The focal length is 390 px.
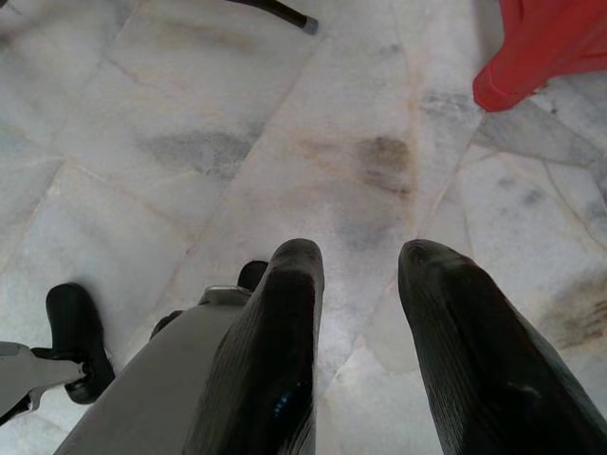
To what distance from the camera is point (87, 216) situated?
0.662 m

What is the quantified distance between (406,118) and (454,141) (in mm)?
95

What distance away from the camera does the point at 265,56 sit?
2.257 feet

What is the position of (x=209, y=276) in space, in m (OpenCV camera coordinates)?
(-0.163, 0.089, 0.649)

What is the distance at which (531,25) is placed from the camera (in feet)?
1.725

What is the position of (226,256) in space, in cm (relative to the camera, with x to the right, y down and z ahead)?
(-13.5, 5.6, 65.2)

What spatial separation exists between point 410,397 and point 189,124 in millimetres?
604

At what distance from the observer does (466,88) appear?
68.4 centimetres

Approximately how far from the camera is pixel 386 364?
0.644 metres

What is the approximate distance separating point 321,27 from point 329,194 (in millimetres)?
308

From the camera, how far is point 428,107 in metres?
0.680

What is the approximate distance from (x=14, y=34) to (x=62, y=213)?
35.0 cm

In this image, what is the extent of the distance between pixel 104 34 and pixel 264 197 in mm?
424

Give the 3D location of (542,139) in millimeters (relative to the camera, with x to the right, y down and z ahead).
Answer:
(422, -149, 678)

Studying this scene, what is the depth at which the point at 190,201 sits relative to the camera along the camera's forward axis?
0.662 meters

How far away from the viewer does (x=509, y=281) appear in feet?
2.160

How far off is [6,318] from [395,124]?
0.748 meters

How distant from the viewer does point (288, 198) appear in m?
0.663
